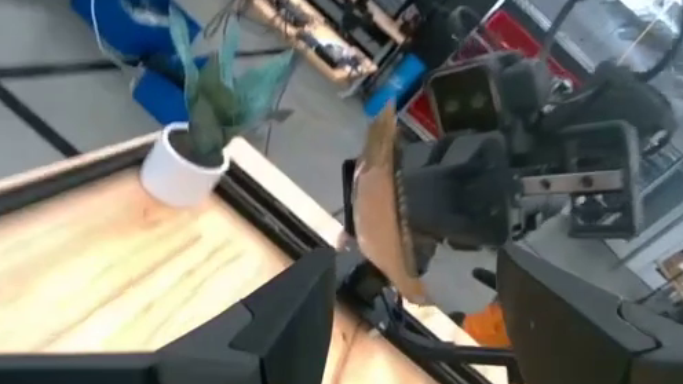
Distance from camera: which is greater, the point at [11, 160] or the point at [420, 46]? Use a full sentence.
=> Comparing how far the point at [11, 160] and the point at [420, 46] are from the camera, the farther is the point at [420, 46].
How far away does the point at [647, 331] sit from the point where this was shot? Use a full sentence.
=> The estimated depth of the point at [647, 331] from the camera is 0.06 m.
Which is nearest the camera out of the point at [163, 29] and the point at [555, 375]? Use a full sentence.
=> Between the point at [163, 29] and the point at [555, 375], the one that comes first in depth is the point at [555, 375].
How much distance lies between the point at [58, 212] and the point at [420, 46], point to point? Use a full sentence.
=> The point at [58, 212] and the point at [420, 46] sit about 4.26 m from each other.
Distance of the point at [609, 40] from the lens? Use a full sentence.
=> The point at [609, 40] appears at a camera distance of 4.02 m.
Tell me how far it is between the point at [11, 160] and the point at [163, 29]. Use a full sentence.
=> Between the point at [11, 160] and the point at [163, 29], the distance is 1.23 m.
